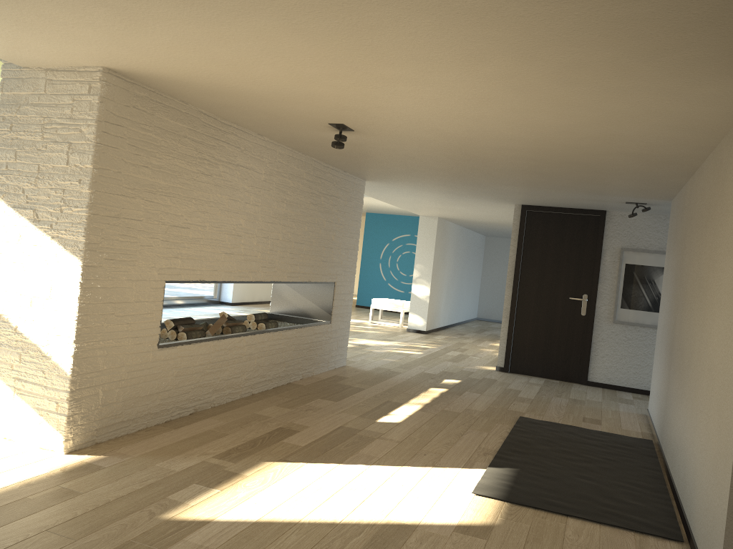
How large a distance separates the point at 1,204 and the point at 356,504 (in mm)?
2414

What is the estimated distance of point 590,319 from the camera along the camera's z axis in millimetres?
7022

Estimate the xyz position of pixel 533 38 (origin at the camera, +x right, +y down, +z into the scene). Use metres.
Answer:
(0.57, -0.78, 2.18)

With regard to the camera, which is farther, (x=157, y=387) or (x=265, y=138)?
(x=265, y=138)

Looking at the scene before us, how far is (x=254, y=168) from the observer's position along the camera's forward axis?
4.59 metres

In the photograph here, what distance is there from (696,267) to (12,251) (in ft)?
12.5

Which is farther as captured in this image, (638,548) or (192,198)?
(192,198)

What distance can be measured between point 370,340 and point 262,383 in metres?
3.99

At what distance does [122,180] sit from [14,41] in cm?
81

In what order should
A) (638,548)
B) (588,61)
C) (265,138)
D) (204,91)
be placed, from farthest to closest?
(265,138) > (204,91) > (638,548) > (588,61)

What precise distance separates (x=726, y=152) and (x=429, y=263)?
742cm

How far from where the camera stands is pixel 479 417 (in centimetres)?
497

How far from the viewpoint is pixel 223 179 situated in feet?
14.0

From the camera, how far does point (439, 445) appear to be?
13.3ft

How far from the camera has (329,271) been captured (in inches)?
237

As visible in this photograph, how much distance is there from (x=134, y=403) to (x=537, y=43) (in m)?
2.87

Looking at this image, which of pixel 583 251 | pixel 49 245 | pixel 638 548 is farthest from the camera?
pixel 583 251

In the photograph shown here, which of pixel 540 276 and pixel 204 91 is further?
pixel 540 276

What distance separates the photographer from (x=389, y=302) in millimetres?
11256

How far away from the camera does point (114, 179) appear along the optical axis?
331 centimetres

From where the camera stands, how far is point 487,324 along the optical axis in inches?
538

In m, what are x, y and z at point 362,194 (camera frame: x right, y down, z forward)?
(-0.04, -0.75, 6.62)

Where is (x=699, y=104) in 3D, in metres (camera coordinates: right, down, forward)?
(1.43, -0.70, 2.73)
